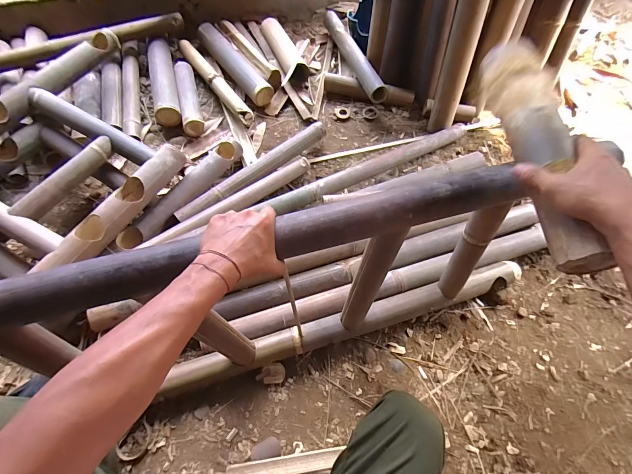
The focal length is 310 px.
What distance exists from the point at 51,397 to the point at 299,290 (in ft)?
1.84

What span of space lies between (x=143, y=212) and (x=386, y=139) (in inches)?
32.03

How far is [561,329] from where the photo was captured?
80.2 cm

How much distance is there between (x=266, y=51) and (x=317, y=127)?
0.52m

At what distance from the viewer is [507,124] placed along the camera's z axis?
1.414ft

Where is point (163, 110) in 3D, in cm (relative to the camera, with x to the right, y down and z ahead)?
(-50.5, -41.9, 103.6)

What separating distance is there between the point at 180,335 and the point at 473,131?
3.836 feet

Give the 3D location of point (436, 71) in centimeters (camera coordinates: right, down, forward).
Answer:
(40.5, -55.9, 105.4)

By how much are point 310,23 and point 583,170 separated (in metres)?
1.43

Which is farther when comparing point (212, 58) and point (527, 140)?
point (212, 58)

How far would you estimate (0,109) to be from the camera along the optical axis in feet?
2.76

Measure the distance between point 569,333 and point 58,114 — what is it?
1.51m

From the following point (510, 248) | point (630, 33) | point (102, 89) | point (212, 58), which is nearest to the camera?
point (510, 248)

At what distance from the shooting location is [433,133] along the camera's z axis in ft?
3.57

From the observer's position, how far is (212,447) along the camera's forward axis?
0.65 metres

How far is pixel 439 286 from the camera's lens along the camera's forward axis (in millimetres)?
773

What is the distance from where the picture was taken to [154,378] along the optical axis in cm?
27.8

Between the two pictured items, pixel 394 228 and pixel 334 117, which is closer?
pixel 394 228

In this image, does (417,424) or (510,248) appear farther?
(510,248)

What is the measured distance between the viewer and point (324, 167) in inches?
41.64

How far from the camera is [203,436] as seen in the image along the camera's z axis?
66.0 centimetres

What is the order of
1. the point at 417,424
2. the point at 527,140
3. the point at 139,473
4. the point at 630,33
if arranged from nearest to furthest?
the point at 527,140
the point at 417,424
the point at 139,473
the point at 630,33

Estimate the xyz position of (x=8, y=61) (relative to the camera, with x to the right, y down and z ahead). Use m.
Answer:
(-1.003, -0.572, 1.020)
